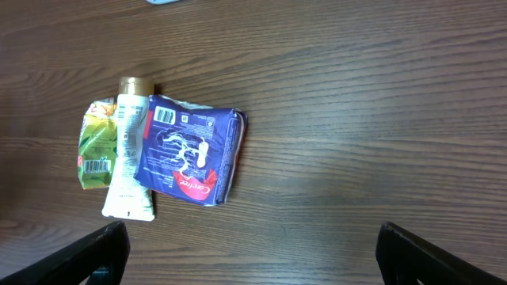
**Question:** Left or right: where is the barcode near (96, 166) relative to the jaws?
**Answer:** Left.

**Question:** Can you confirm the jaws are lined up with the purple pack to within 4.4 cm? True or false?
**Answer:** False.

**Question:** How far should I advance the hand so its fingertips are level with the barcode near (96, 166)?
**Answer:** About 24.9 cm.

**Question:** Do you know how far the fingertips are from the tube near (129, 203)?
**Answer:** About 34.1 cm.

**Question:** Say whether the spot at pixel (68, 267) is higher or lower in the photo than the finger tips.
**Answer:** Lower.

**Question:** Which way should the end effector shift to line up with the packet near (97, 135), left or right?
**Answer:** Left.

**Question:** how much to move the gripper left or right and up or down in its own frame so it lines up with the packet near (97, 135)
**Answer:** Left 22.4 cm and down 7.5 cm.

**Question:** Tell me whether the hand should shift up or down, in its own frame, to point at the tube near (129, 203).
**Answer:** Down.

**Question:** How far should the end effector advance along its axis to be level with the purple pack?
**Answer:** About 22.2 cm.

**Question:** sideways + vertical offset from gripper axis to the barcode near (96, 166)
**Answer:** Left 22.7 cm and down 11.7 cm.

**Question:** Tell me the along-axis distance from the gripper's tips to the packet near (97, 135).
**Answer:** About 26.6 cm.

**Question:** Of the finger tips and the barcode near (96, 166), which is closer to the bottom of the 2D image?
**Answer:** The finger tips.

